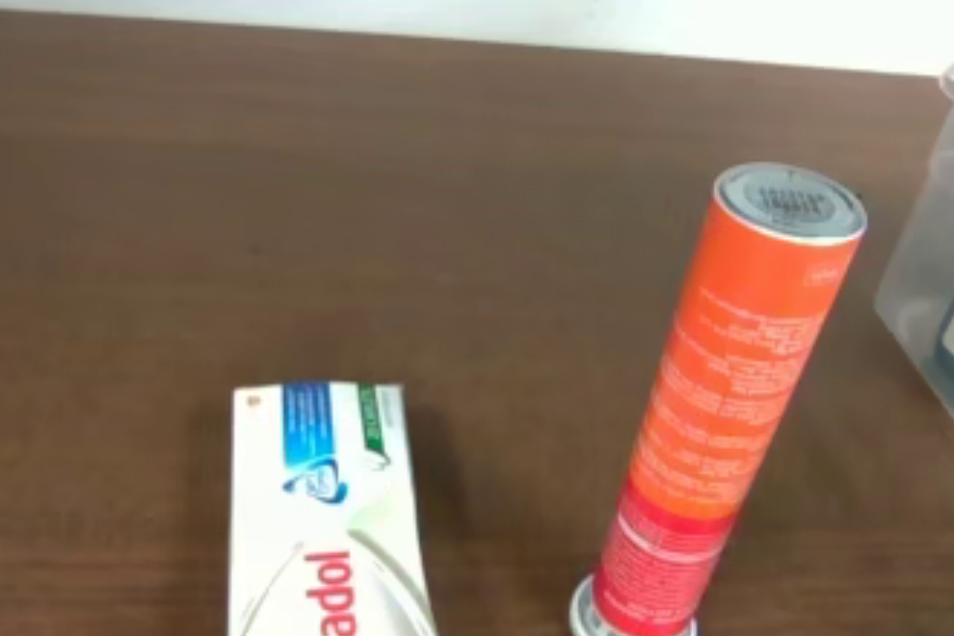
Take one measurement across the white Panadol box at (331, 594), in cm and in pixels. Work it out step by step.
True size ≈ 4.7 cm
Edges: (229, 605), (424, 585)
Apparent size = √((424 − 229)² + (605 − 585)²) = 196 px
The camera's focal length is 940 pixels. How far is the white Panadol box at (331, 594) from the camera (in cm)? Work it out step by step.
Depth = focal length × true size ÷ apparent size = 940 × 4.7 ÷ 196 = 22.5 cm
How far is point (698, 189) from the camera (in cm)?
45.4
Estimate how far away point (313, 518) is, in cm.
24.5
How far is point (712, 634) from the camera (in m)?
0.263
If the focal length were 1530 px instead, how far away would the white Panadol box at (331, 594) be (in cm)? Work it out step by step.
Depth = focal length × true size ÷ apparent size = 1530 × 4.7 ÷ 196 = 36.7 cm
